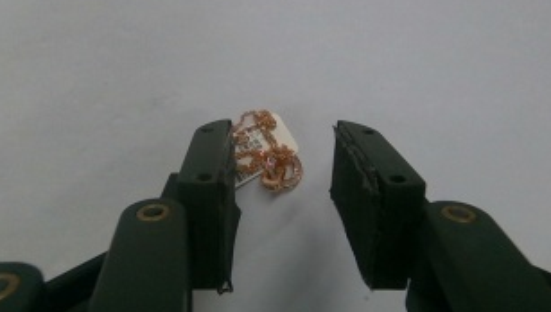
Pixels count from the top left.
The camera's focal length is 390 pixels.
the tag @ (284, 135) depth from viewpoint: 13cm
the spot at (43, 108) camera distance: 12cm
distance from camera to the spot at (264, 52): 14cm
depth of the spot at (463, 27): 15cm
the spot at (244, 126) depth estimate: 13cm
depth gap the spot at (27, 24) vs the spot at (169, 235): 6cm
depth at the spot at (546, 207): 14cm
measured distance the tag @ (284, 135) to the spot at (264, 52): 3cm
